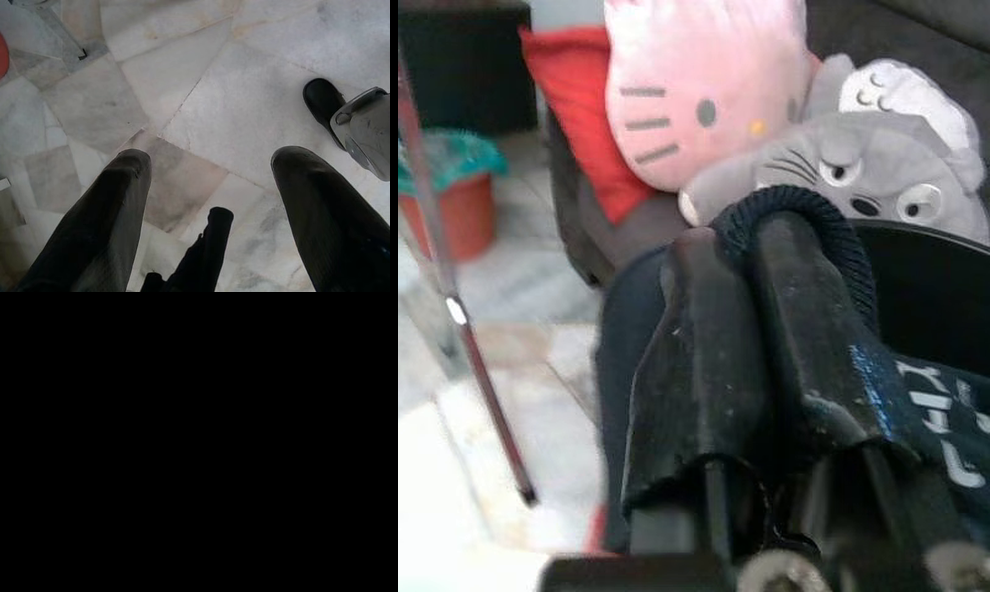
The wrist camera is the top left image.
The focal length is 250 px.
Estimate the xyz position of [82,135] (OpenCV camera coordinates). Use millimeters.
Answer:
(-380, -38, 826)

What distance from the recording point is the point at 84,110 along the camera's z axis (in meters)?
0.79

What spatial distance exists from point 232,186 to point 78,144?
1.703 feet

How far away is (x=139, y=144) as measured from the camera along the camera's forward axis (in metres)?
0.77

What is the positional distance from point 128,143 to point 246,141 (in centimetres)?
36.2

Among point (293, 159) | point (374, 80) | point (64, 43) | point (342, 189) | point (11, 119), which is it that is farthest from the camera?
point (11, 119)

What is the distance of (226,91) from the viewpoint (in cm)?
66.7

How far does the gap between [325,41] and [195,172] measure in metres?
0.48

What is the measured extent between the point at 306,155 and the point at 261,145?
610 mm

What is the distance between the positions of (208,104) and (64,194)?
0.63 metres

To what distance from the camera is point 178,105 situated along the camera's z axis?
0.72m

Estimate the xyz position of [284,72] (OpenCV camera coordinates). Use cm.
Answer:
(21.7, -18.6, 61.5)

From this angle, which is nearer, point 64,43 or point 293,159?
point 293,159

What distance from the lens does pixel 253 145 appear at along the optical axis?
689mm

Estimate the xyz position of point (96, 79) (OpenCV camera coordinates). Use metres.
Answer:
(-0.296, -0.198, 0.728)

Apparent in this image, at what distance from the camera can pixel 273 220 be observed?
741mm

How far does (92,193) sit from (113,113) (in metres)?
0.73

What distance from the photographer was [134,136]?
2.492 feet

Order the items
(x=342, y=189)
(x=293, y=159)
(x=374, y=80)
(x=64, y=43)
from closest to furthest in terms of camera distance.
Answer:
(x=342, y=189), (x=293, y=159), (x=374, y=80), (x=64, y=43)

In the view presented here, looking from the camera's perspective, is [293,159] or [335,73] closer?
[293,159]

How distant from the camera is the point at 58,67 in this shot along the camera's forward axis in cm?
74.8

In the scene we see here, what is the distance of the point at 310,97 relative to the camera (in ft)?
1.92

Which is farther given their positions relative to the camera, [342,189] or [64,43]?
[64,43]
